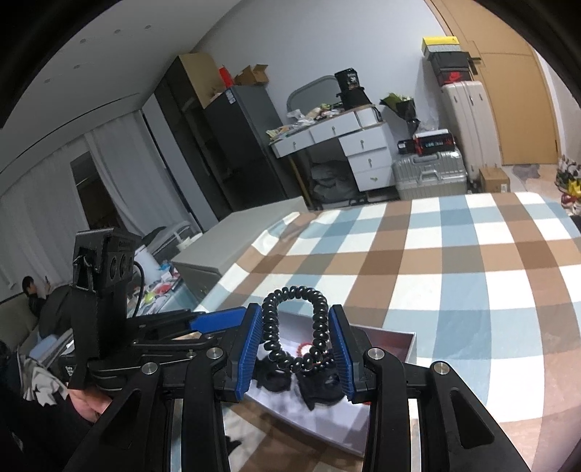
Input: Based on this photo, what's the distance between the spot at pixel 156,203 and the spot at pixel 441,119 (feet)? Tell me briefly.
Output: ~12.0ft
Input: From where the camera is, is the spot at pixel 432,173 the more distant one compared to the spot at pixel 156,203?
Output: no
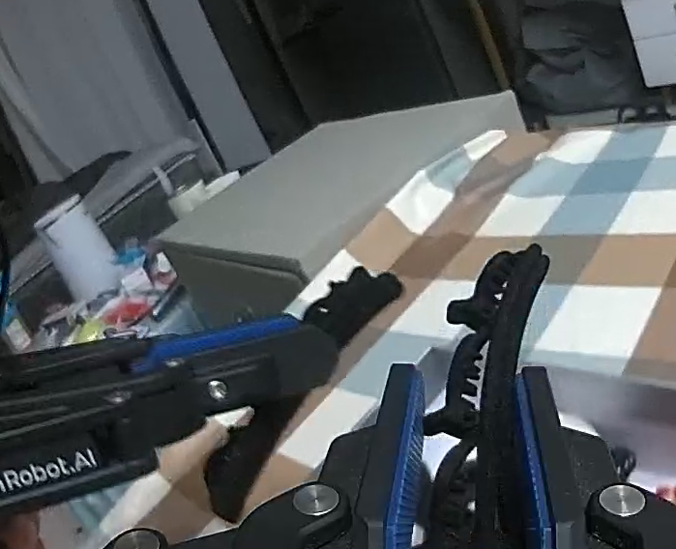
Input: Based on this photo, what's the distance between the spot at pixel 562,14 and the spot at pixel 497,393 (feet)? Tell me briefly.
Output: ~6.7ft
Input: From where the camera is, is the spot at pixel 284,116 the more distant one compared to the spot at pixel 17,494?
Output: yes
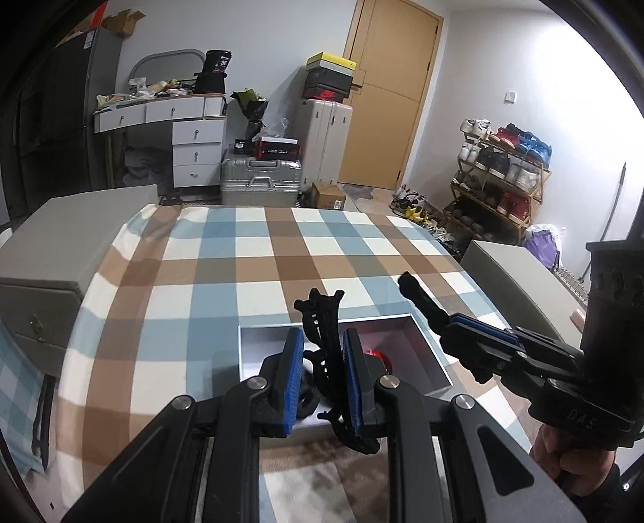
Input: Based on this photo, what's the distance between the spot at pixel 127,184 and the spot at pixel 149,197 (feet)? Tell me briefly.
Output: ~4.5ft
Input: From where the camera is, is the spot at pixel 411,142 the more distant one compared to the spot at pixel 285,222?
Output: yes
